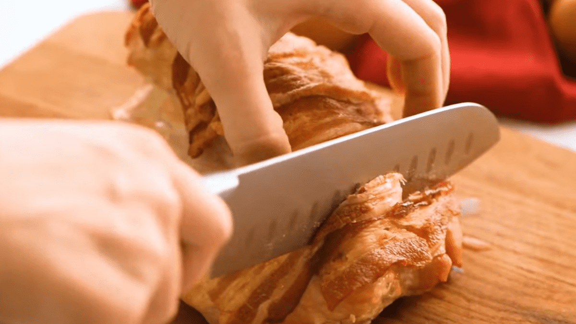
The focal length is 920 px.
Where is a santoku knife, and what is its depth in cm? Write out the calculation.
Position in the image: (337, 174)
Edge pixels: (212, 266), (493, 116)
Apparent span = √((493 - 212)² + (266 - 116)²) = 319 px
True span ≈ 13.5 cm
Depth = focal length · true span / apparent span = 920 · 13.5 / 319 = 38.9 cm
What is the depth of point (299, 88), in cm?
44.0
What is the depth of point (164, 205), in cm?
28.1
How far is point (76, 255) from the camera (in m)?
0.265
